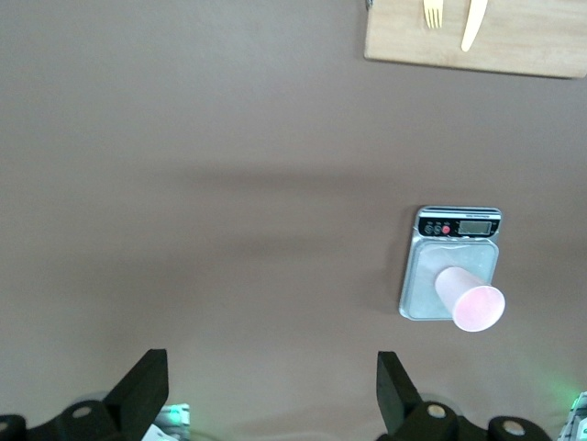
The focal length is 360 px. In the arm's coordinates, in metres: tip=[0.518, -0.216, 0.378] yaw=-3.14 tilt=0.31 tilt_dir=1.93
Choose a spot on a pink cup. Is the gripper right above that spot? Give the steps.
Pink cup: pixel (475, 305)
Going straight down, the gripper lands at: (259, 171)
Error right in the picture ≈ 0.292 m
Error up in the picture ≈ -0.176 m
Picture right, in the arm's axes = (cos(yaw), sin(yaw)) = (cos(-3.14), sin(-3.14)) = (-1.000, -0.002)
Picture up, in the arm's axes = (-sin(yaw), cos(yaw)) = (0.002, -1.000)
Move = error right · picture right + error up · picture up = 0.292 · (-1.000, -0.002) + (-0.176) · (0.002, -1.000) = (-0.292, 0.175) m
Goal = tip + move = (0.518, -0.216) + (-0.292, 0.175) = (0.226, -0.041) m
Distance to move = √((-0.292)² + 0.175²) = 0.340 m
Lined up (within 0.02 m)? 0.340 ≥ 0.02, so no
